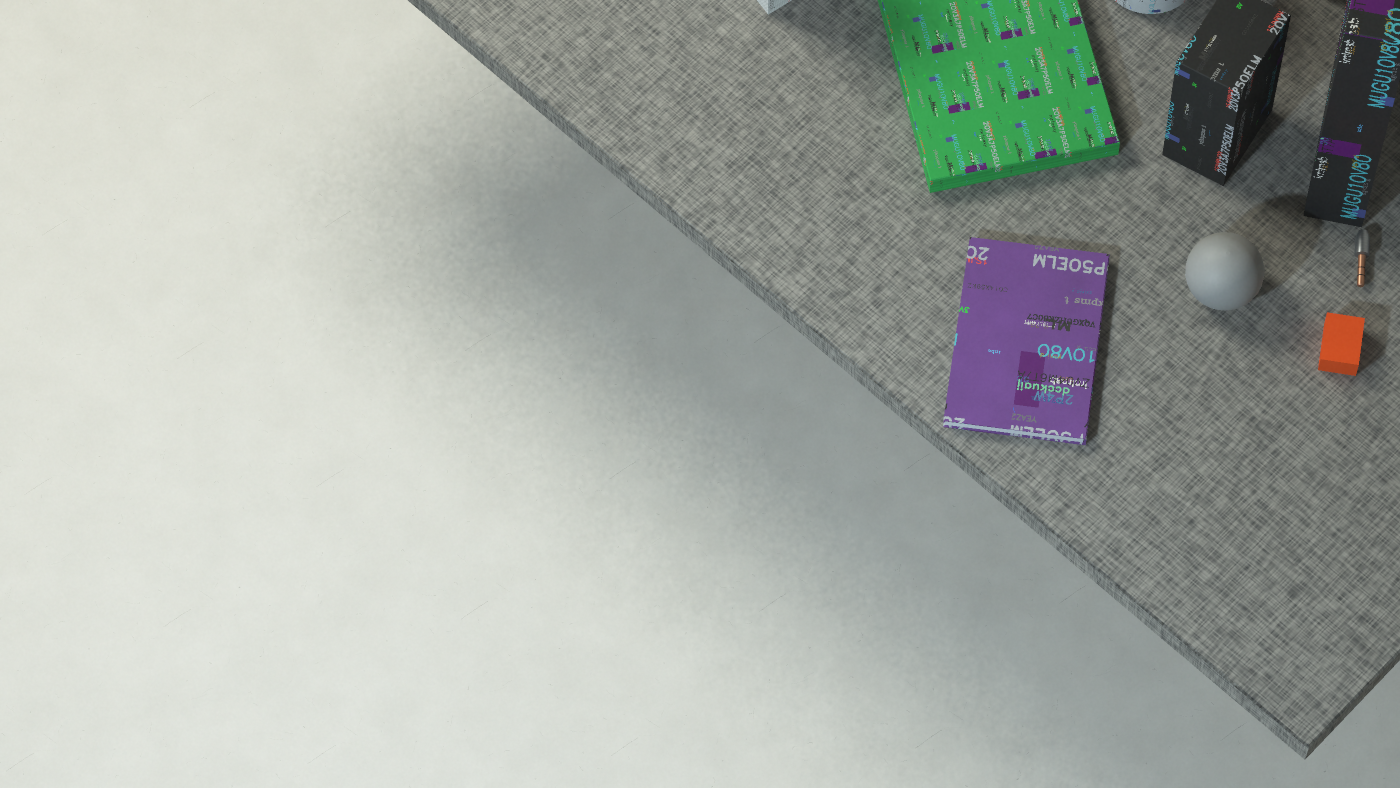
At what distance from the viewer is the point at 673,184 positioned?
337.7cm

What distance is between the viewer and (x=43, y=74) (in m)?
4.205

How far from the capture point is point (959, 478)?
12.995ft

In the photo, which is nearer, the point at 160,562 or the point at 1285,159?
the point at 1285,159

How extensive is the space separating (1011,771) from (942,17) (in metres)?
0.821

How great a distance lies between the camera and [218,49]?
13.816 feet

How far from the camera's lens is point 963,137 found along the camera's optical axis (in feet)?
11.024

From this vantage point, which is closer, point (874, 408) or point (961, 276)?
point (961, 276)

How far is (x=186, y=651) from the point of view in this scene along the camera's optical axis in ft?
12.822

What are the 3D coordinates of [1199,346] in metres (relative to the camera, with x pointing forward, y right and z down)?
(3.292, 0.425, -0.040)

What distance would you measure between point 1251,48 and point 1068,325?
0.280m

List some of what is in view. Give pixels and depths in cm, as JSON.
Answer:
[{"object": "book", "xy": [1026, 341], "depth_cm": 328.6}, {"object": "box", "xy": [1225, 86], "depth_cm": 321.6}]

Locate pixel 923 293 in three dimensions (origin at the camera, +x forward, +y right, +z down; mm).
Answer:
(3323, 192, -86)

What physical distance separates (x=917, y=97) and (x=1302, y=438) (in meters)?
0.452

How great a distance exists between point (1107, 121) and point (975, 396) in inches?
11.22

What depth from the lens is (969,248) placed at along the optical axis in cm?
332.6

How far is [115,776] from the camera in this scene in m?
3.853
